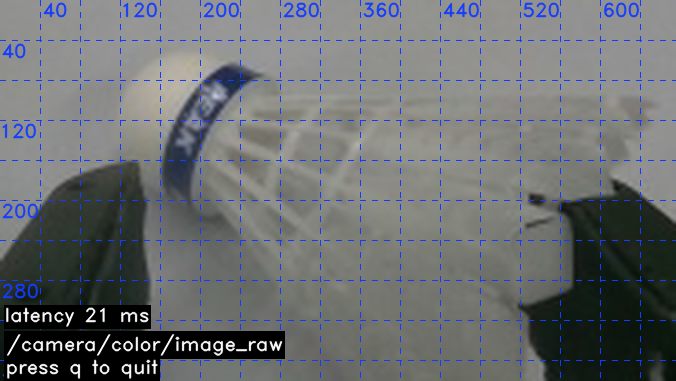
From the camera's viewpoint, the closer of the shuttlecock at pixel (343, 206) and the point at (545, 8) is the shuttlecock at pixel (343, 206).
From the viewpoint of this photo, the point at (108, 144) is 15 centimetres away.
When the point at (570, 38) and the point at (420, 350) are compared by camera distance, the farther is the point at (570, 38).
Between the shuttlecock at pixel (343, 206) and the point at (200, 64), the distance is 5 centimetres.
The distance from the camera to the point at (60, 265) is 7 centimetres.
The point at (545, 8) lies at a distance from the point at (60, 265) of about 16 centimetres.
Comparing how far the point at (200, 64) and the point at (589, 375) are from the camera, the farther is the point at (200, 64).
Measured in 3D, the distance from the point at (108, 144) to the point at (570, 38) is 12 centimetres.
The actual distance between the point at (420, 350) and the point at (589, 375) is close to 2 centimetres.
